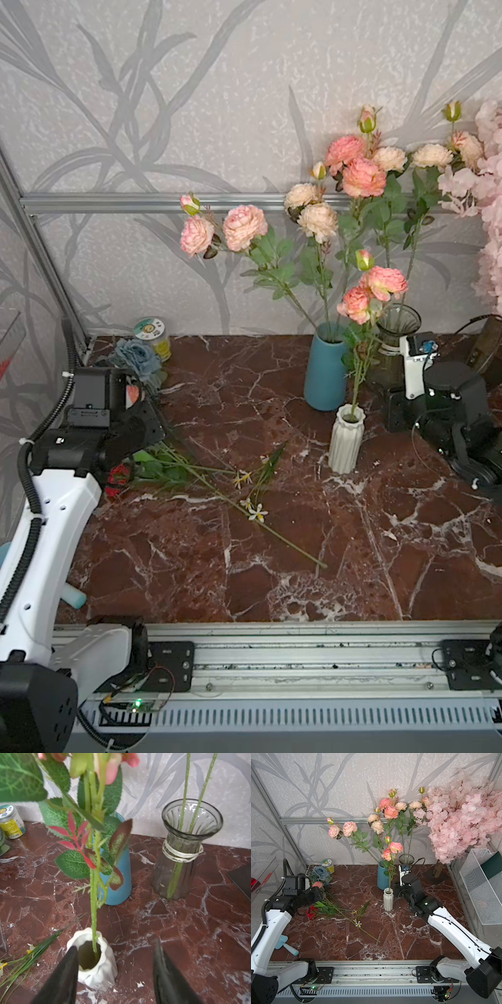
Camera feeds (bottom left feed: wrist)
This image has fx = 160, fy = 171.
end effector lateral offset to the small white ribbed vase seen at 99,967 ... 1.9 cm to the left
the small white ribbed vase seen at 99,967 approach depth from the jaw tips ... 5.6 cm
